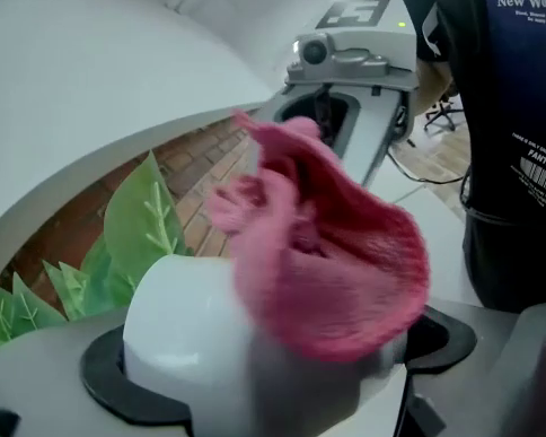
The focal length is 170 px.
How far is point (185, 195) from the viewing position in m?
0.470

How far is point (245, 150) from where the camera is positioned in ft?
2.970

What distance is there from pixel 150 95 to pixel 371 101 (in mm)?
491

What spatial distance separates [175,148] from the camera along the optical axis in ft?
1.691

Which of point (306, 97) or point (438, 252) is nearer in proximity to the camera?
point (306, 97)

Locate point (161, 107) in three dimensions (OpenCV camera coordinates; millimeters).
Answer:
(-276, -265, 340)

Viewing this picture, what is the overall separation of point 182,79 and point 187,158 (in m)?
0.293

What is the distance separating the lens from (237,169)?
75.3 centimetres

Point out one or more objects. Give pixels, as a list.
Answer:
- flower pot (205, 347)
- cloth (336, 256)

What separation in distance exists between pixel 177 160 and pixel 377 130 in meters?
0.569

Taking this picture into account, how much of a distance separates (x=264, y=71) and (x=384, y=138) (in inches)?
137.58

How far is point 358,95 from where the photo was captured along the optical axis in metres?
0.103

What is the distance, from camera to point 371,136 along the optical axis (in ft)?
0.301

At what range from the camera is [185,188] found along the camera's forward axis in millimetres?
483

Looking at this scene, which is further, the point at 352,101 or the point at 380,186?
the point at 380,186

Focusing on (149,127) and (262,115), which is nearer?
(262,115)

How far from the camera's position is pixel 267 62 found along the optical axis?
2.432 metres

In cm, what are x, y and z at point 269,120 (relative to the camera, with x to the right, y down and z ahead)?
(-0.4, -7.9, 12.7)
